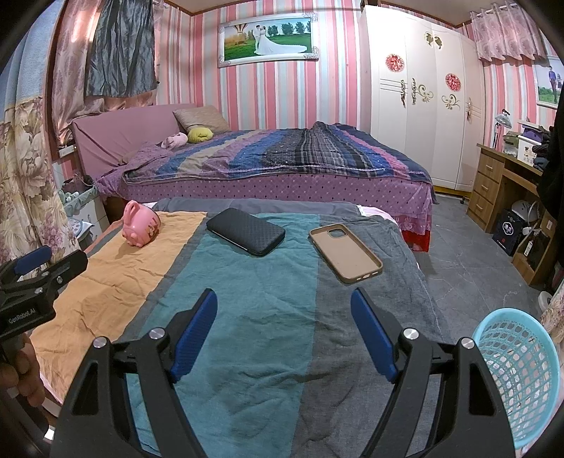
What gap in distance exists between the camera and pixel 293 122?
8.408 ft

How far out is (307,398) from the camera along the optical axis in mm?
159

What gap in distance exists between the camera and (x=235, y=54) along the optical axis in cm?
212.8

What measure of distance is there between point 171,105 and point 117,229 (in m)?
2.401

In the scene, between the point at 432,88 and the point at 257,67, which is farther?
the point at 257,67

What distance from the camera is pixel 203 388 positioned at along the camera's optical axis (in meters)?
0.167

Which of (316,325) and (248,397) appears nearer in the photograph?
(248,397)

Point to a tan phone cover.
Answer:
(345, 254)

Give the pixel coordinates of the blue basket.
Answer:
(518,381)

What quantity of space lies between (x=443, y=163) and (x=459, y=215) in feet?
2.264

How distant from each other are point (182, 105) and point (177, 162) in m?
1.807

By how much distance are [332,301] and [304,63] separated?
9.478 feet

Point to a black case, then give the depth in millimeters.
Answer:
[246, 230], 405 millimeters

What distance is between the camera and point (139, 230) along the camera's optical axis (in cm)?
37.1

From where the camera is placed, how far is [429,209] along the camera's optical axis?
83.9 cm

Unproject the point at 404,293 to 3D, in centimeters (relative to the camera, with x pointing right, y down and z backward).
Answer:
(16.9, 8.7, -26.1)

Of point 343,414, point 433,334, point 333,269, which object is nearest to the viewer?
point 343,414

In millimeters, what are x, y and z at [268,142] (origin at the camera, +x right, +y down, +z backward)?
(-98, -599, -1377)

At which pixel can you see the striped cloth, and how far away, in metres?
[247,299], 0.281 metres

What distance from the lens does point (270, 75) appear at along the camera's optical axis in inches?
89.48

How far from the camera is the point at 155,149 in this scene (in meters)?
1.345
